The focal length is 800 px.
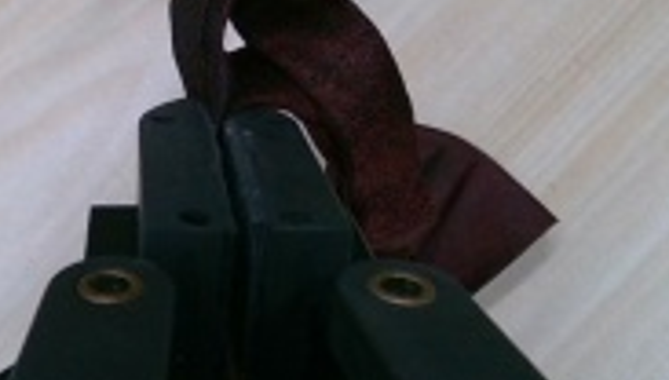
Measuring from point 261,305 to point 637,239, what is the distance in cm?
15.4

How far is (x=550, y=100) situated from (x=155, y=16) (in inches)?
4.40

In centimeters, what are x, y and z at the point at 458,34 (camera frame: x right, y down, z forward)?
(3.3, -4.3, 23.1)

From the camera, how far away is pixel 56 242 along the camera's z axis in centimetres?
21.2

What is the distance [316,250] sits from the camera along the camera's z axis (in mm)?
85

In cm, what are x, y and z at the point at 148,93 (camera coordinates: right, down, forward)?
(-5.4, -2.8, 22.4)

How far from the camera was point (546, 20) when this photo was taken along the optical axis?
23.2cm

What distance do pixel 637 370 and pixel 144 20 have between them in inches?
6.23

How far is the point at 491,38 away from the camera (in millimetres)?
230

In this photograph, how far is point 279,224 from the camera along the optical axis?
0.085m

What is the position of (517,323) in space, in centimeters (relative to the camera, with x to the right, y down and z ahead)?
(4.3, 3.3, 21.1)

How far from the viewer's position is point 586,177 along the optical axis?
0.221m

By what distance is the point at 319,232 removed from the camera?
0.280 ft

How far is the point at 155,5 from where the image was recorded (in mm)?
231

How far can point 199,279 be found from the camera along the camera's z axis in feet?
0.275

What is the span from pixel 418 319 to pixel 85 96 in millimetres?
173
